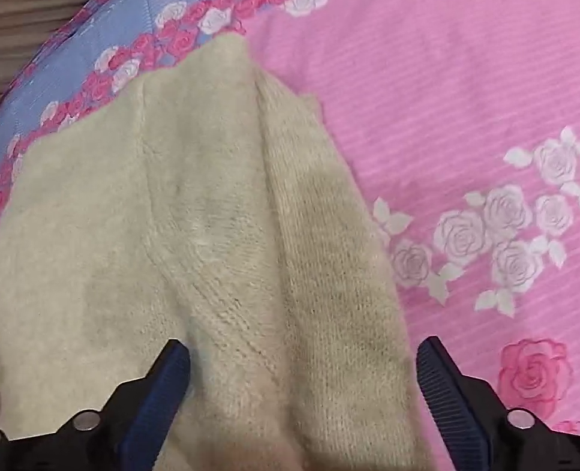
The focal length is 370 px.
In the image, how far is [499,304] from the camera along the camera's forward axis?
0.146m

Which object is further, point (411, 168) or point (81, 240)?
point (411, 168)

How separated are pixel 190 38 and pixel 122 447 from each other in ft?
1.041

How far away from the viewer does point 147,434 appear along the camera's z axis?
0.078 meters

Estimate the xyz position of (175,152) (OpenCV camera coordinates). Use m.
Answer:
(-0.049, -0.035, 0.150)

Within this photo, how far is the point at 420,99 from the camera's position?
0.187 m

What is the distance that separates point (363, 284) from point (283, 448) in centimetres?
6.0

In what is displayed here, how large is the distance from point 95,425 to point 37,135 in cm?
42.7

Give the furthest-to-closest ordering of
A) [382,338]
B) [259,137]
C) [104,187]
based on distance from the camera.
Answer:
[104,187] > [259,137] > [382,338]

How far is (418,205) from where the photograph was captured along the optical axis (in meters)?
0.172

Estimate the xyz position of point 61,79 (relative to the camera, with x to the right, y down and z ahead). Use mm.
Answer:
(-292, -201, 379)

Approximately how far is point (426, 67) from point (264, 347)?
0.179m

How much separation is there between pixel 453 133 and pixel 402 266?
75mm

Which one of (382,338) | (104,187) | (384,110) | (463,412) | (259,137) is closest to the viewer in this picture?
(463,412)

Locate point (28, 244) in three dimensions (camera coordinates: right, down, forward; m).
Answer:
(-0.144, 0.003, 0.168)

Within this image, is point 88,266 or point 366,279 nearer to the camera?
point 366,279

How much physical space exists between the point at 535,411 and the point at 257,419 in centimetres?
12.3

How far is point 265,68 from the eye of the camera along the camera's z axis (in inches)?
9.33

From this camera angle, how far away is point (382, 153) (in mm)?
187

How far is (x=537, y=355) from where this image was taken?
0.434 feet

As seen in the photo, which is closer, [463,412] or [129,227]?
[463,412]

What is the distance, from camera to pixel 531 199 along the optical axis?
0.150 m

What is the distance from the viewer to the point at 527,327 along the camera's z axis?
0.138m
